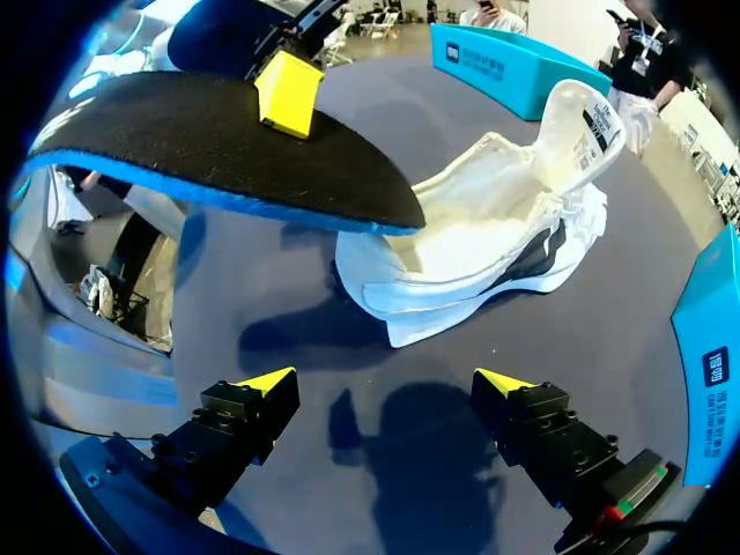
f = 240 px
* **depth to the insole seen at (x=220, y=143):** 49 millimetres
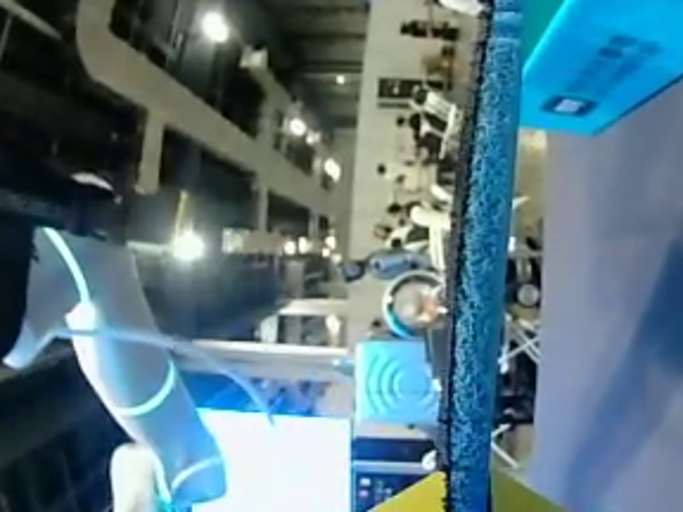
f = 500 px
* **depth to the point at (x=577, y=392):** 607 millimetres
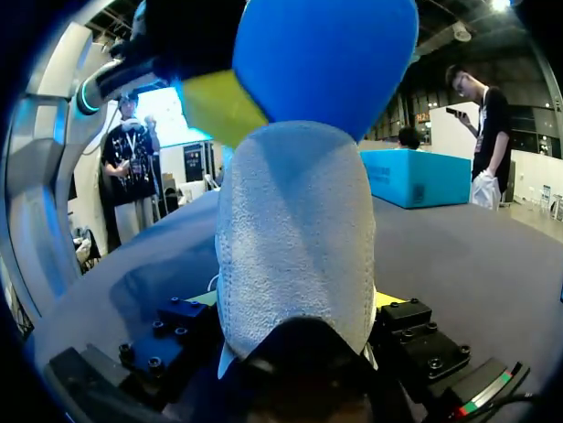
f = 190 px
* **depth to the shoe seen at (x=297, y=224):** 65 millimetres
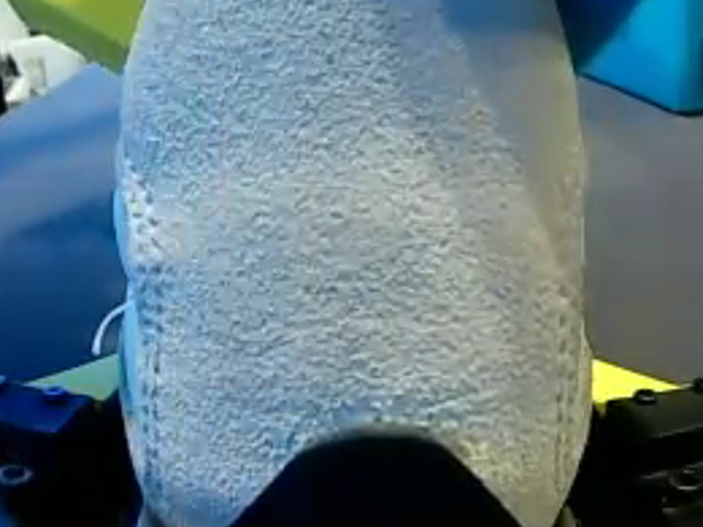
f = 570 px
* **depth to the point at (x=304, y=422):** 60 millimetres
